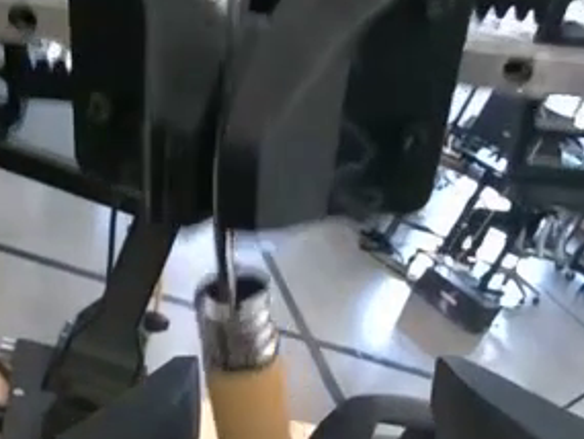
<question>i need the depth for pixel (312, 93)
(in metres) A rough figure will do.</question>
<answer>0.08 metres.</answer>
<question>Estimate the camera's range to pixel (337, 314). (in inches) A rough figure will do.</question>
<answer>143 inches.</answer>
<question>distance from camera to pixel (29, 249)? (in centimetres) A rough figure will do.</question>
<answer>278 centimetres.</answer>
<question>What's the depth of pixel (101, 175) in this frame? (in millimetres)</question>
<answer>132 millimetres.</answer>
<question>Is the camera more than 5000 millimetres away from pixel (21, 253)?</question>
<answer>No.</answer>
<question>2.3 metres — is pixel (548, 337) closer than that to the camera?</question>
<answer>No.</answer>
